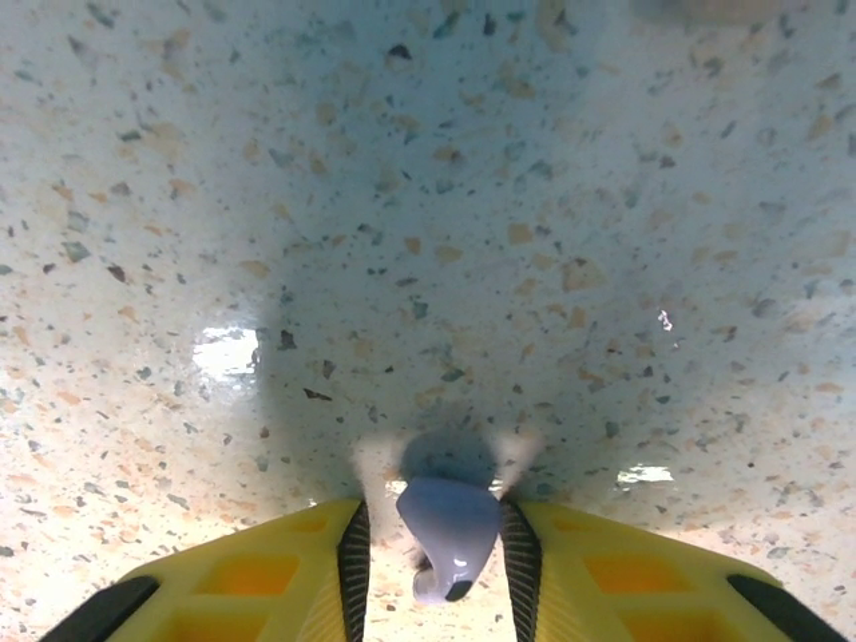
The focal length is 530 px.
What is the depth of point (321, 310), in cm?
7.2
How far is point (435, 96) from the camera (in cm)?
5.8
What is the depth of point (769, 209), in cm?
6.3
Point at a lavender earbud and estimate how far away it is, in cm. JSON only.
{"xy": [452, 518], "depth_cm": 8.1}
